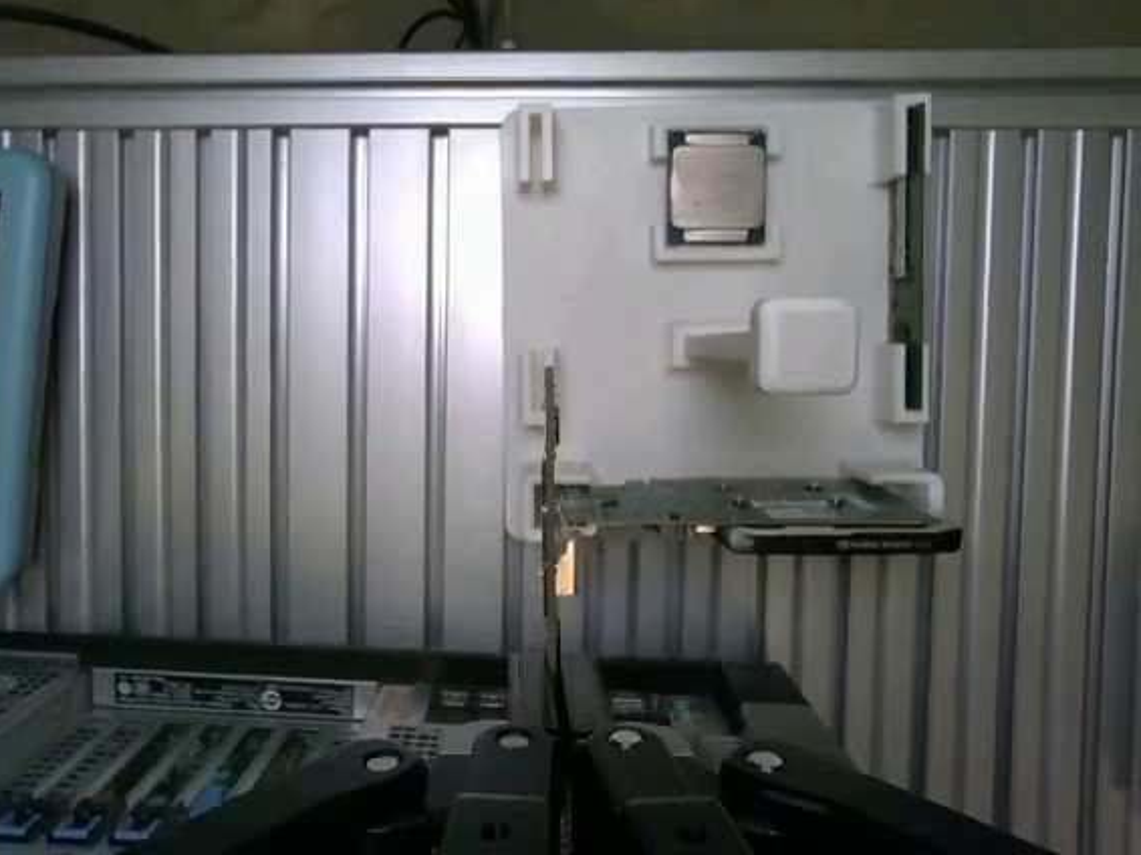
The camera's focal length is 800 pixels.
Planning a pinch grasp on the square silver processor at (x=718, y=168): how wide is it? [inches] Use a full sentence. The square silver processor at (x=718, y=168) is approximately 1.7 inches in width.
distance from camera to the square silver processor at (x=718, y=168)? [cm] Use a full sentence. The depth of the square silver processor at (x=718, y=168) is 35.9 centimeters.
